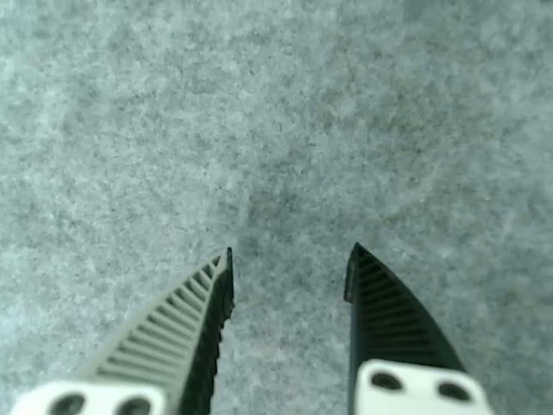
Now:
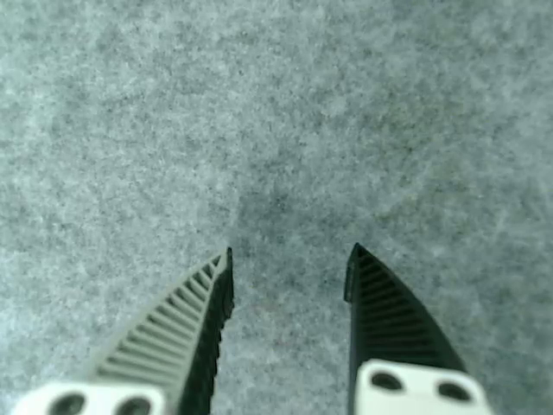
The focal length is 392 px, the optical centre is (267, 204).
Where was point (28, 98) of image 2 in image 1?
[41, 96]
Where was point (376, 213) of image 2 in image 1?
[384, 214]
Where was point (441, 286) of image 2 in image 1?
[448, 287]
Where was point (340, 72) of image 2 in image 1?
[350, 73]
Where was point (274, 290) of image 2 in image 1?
[281, 289]
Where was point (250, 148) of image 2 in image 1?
[260, 148]
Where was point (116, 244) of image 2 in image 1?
[125, 241]
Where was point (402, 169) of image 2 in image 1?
[410, 171]
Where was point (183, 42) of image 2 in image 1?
[195, 42]
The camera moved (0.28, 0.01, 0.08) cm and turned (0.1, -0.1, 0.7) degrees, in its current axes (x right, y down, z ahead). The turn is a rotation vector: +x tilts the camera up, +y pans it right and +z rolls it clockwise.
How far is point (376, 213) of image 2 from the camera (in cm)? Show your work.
Same point in image 1: (384, 214)
Lens distortion: small
With the camera's turn undone = (384, 214) rotated by (-0.1, 0.1, -0.7) degrees = (385, 213)
Shift in x = 385 - 376 = 9 px, too small to triangulate
Depth ~ 11.6 cm
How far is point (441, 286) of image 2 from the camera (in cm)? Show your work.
Same point in image 1: (448, 287)
Lens distortion: small
With the camera's turn undone = (448, 287) rotated by (-0.1, 0.1, -0.7) degrees = (450, 286)
Shift in x = 450 - 441 = 9 px, too small to triangulate
Depth ~ 11.8 cm
